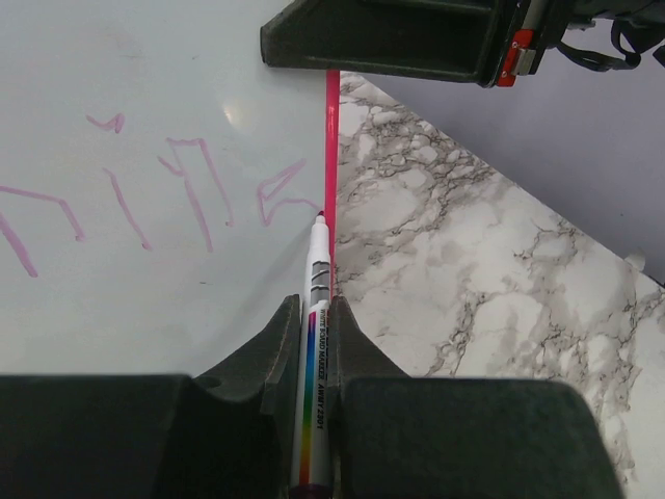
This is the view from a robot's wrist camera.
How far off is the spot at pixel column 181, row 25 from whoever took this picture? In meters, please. 0.133m, roughly.
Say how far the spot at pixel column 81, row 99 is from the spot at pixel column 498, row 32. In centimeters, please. They're about 14.5cm apart.
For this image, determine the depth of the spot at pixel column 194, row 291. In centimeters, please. That's 19.4cm.
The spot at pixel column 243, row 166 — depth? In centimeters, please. Its depth is about 16.8cm.
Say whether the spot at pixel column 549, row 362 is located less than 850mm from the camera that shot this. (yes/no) Yes.
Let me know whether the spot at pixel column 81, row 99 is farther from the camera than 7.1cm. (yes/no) Yes.
